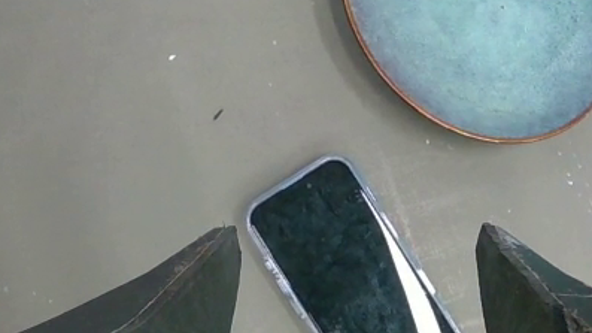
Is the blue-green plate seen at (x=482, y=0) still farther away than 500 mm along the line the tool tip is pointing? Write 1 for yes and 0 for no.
0
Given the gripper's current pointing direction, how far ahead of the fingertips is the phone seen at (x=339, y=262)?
About 99 mm.
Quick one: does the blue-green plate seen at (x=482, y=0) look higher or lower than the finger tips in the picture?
Higher.
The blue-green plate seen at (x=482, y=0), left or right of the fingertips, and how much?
89 mm right.
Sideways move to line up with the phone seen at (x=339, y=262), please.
10 mm left.
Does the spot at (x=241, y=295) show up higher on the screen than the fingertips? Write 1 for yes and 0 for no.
0.
